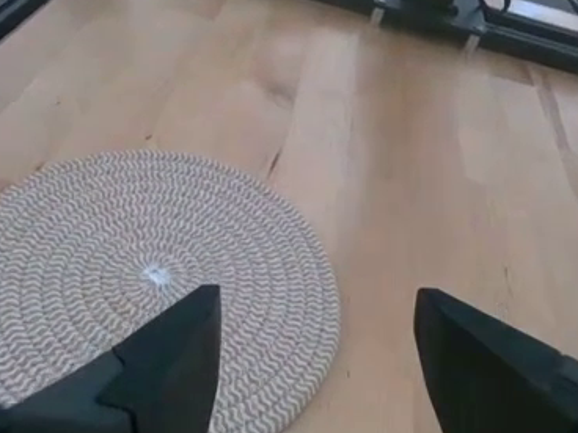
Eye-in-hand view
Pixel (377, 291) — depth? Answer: ~30.0 cm
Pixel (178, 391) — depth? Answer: ~7.1 cm
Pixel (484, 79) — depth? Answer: ~52.5 cm
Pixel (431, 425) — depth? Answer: ~24.8 cm
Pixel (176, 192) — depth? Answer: ~30.9 cm
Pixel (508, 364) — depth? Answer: ~7.3 cm
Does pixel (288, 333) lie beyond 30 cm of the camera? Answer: no
